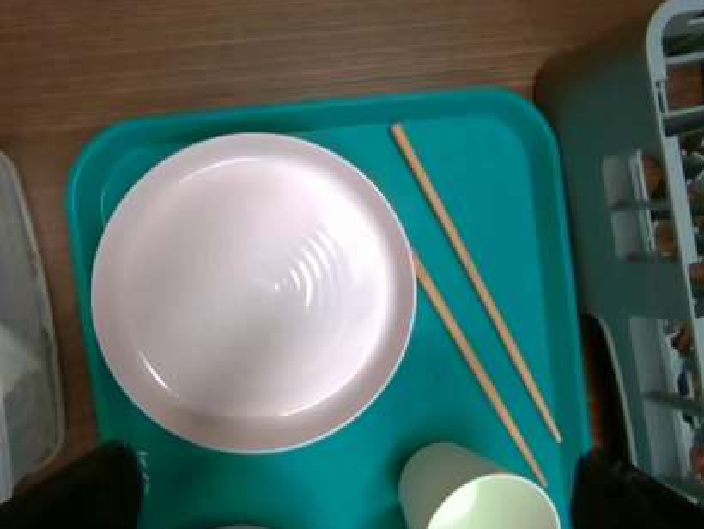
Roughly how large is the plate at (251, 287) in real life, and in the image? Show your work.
Actual size ≈ 18.7 cm
Edge pixels: (91, 293), (414, 293)
Apparent size = 414 − 91 = 323 px
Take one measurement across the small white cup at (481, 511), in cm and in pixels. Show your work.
Actual size ≈ 8.2 cm
Edge pixels: (404, 511), (557, 511)
Apparent size = 557 − 404 = 153 px
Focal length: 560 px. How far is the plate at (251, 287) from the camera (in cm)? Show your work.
Distance = focal length × actual size ÷ apparent size = 560 × 18.7 ÷ 323 = 32.4 cm
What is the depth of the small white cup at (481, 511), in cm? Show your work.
Distance = focal length × actual size ÷ apparent size = 560 × 8.2 ÷ 153 = 30.0 cm
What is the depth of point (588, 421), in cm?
37.4
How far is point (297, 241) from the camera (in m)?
0.344
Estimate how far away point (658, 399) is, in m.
0.329
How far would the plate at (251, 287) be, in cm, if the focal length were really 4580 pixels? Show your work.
Distance = focal length × actual size ÷ apparent size = 4580 × 18.7 ÷ 323 = 265.2 cm
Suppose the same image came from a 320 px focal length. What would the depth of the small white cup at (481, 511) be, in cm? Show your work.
Distance = focal length × actual size ÷ apparent size = 320 × 8.2 ÷ 153 = 17.2 cm
